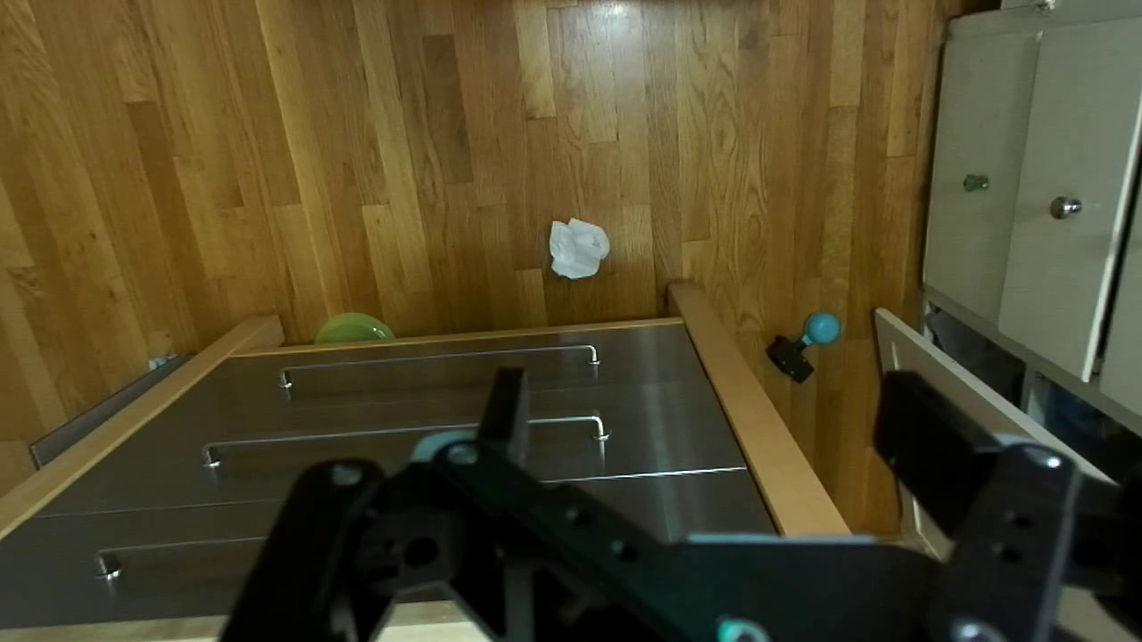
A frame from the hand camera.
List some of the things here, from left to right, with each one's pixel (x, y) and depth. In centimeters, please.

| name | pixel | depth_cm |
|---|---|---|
| stainless steel drawer cabinet | [172, 522] | 70.1 |
| green bowl | [352, 326] | 136.1 |
| white crumpled paper | [577, 248] | 130.8 |
| blue and black object | [785, 353] | 140.3 |
| white cabinet | [986, 90] | 110.4 |
| white cabinet | [1078, 166] | 92.3 |

